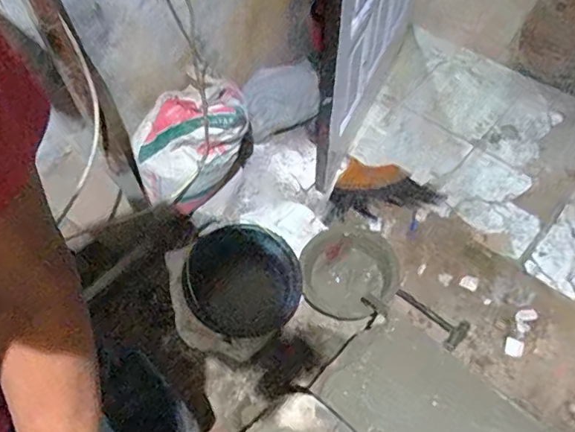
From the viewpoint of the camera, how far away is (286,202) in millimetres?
1656

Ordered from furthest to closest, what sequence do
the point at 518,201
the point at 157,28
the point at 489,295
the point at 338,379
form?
the point at 518,201 > the point at 489,295 > the point at 157,28 > the point at 338,379

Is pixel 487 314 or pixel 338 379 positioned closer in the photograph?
pixel 338 379

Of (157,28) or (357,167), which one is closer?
(157,28)

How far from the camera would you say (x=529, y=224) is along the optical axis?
1600 mm

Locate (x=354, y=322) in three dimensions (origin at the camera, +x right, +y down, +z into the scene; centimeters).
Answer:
(17.6, 28.4, 136.7)

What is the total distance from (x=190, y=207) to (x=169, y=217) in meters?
0.073

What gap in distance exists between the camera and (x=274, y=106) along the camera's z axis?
67.53 inches

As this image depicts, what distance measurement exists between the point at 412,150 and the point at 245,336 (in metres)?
0.918

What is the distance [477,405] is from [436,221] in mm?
695

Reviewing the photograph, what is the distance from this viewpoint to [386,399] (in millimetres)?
1071

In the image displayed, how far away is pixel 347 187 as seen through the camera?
168.7 cm

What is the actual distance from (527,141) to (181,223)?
47.29 inches

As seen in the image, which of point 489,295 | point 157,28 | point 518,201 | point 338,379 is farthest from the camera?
point 518,201

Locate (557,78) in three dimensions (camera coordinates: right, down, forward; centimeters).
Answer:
(109.6, -56.0, 215.7)

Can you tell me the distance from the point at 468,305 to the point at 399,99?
32.73 inches

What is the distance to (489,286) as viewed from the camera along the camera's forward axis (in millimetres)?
1495

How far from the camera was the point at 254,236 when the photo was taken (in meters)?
1.456

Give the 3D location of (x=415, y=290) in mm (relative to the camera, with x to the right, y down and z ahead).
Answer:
(362, 210, 1476)

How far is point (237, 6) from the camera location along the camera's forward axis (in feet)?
5.070

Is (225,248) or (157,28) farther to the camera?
(225,248)

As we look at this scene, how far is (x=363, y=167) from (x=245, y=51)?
551 mm

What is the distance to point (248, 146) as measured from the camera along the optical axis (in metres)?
1.727
